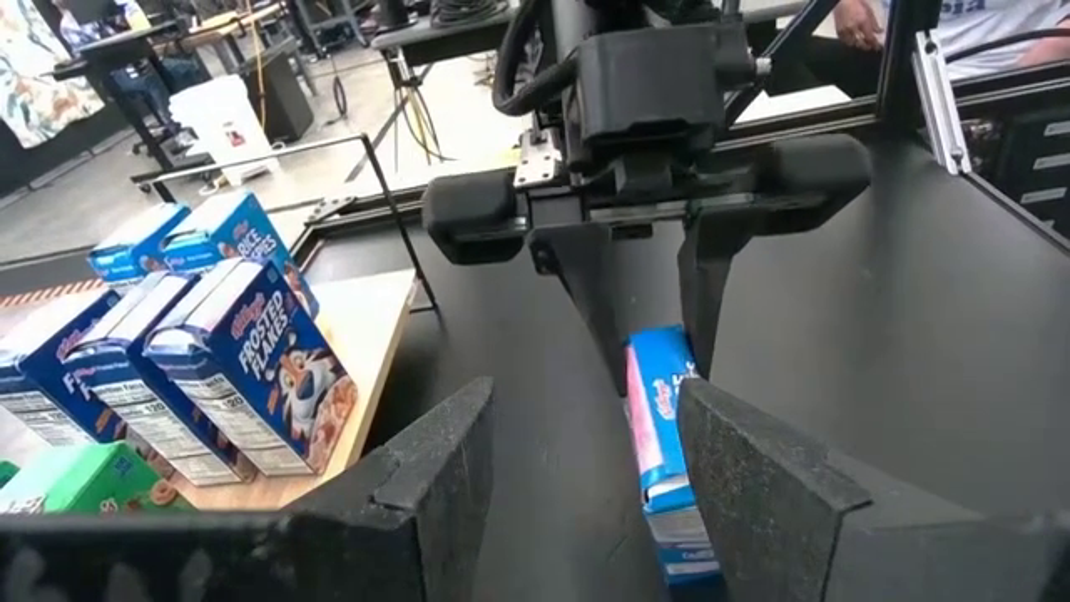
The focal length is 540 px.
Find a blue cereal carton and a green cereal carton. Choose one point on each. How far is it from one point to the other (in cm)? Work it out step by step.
Blue cereal carton: at (239, 348), depth: about 28.3 cm
Green cereal carton: at (79, 477), depth: about 20.4 cm
Difference in the image plane: about 4.7 cm
Depth difference = 28.3 - 20.4 = 7.9 cm
Distance = sqrt(difference in the image plane^2 + depth difference^2) = sqrt(4.7^2 + 7.9^2) = 9.2 cm
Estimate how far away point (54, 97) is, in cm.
438.4
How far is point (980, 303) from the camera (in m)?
0.386
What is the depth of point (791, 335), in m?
0.402
